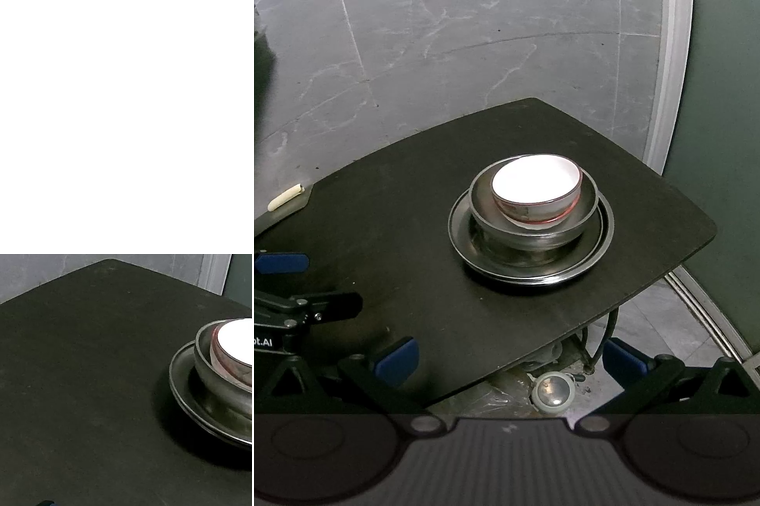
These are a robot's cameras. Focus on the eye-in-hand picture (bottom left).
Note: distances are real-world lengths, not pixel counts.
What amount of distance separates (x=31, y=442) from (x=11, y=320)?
210 mm

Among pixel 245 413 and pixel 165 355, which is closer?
pixel 245 413

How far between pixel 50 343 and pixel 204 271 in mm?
771

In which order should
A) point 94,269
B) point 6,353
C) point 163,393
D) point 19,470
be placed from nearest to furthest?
point 19,470 → point 163,393 → point 6,353 → point 94,269

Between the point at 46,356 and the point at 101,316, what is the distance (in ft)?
0.347

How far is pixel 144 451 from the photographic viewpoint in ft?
0.844

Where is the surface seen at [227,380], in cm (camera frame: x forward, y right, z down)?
(24.6, 7.6, 0.0)

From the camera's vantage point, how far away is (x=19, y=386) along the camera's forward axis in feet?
1.015

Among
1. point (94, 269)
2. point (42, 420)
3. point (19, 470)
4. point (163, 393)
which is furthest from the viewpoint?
point (94, 269)

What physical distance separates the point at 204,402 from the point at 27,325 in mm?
243

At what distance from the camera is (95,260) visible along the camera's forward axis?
58.6 cm

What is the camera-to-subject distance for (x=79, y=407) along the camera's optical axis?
0.290 metres

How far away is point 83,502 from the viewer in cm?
21.8

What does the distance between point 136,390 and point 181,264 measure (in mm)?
656

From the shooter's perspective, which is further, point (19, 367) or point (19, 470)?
point (19, 367)

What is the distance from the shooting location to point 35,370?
1.077ft

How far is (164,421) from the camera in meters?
0.284

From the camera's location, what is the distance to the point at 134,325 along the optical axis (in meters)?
0.410

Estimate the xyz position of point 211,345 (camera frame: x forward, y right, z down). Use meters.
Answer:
(0.280, 0.072, -0.030)

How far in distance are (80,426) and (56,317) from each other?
0.636 feet

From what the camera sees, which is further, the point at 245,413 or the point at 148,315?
the point at 148,315

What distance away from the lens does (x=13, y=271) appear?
44.5 centimetres

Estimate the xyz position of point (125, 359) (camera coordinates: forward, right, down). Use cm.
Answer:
(35.2, -0.1, -2.2)
